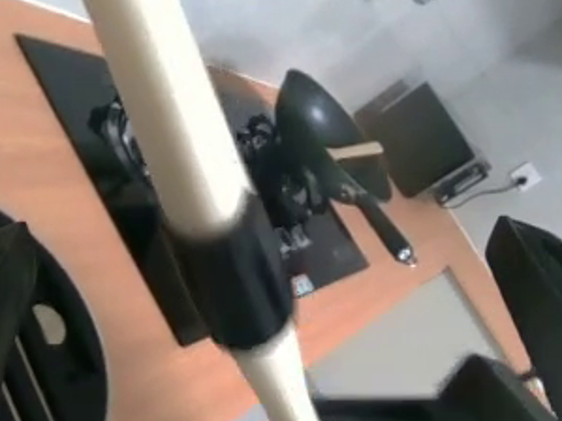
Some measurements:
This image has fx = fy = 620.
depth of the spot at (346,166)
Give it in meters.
Around 0.991 m.
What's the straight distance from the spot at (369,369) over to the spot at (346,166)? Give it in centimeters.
Around 108.0 cm.
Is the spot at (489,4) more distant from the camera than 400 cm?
No.
